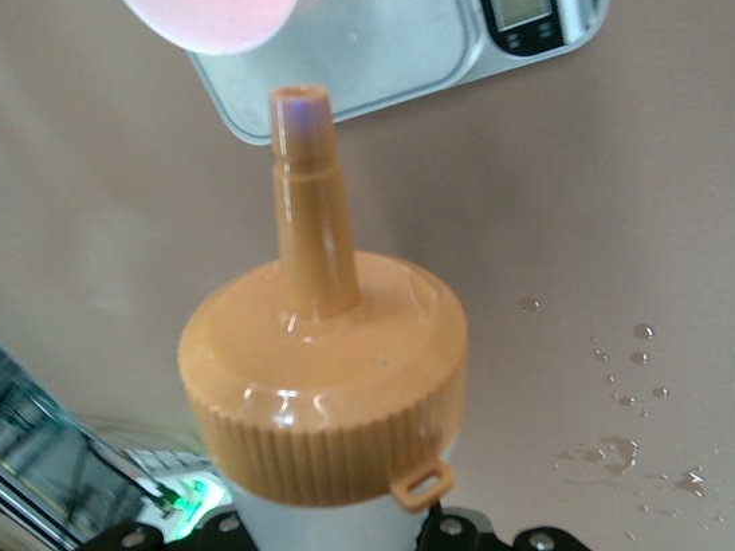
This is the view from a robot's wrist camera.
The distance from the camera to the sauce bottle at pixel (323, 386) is 7.6 cm.
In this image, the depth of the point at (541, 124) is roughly 27.4 cm.
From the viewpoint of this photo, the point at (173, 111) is 34.9 cm away.
